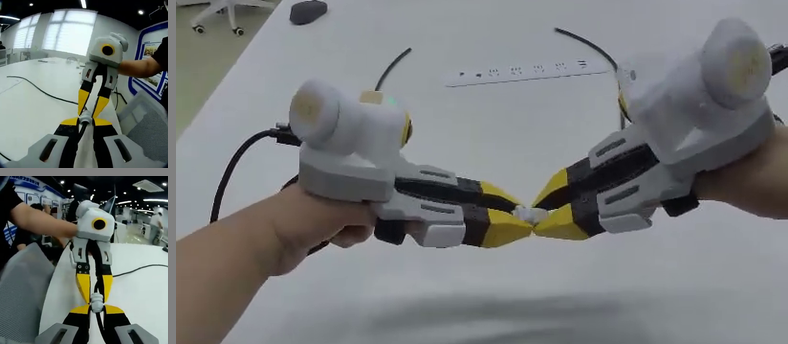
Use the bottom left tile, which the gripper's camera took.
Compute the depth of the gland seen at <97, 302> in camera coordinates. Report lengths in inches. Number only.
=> 4.1
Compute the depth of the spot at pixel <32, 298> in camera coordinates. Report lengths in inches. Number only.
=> 8.2
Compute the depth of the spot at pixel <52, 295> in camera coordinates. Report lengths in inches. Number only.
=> 10.1
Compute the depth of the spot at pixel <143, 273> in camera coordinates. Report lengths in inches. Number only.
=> 12.4
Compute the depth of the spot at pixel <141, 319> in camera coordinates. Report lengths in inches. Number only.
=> 5.8
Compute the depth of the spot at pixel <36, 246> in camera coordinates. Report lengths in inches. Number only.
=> 12.6
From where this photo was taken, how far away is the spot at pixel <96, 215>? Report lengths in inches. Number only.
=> 5.2
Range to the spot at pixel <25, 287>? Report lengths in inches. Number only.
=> 8.0
